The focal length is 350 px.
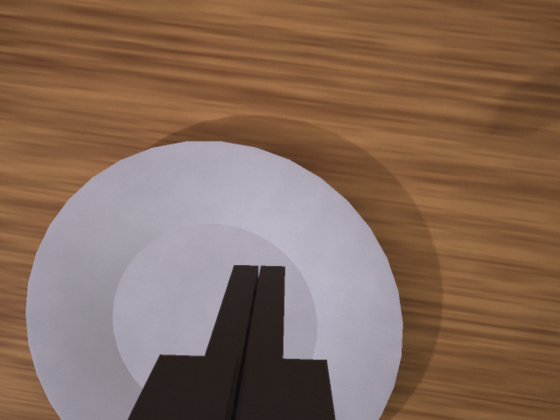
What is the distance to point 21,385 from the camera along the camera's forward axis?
0.765 feet

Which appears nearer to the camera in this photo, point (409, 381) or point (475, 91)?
point (475, 91)

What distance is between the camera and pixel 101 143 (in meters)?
0.209

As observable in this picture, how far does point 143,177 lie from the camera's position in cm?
19.7

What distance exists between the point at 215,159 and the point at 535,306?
0.207m

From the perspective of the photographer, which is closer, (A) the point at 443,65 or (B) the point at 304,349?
(A) the point at 443,65

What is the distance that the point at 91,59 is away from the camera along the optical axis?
0.203 meters

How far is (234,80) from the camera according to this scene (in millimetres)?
200

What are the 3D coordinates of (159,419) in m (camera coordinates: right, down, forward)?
(-0.024, 0.043, 0.070)

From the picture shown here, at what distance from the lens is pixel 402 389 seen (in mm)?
218

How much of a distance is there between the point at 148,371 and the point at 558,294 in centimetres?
25.6

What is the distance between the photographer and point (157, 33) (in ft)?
0.654

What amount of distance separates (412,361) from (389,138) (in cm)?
13.8

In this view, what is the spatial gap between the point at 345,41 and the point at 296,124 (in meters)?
0.053

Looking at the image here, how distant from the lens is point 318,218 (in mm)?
195

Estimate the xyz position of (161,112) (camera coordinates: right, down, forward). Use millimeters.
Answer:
(-70, -58, 205)

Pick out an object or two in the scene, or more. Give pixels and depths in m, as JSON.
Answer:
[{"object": "plate", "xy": [174, 267], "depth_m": 0.212}]
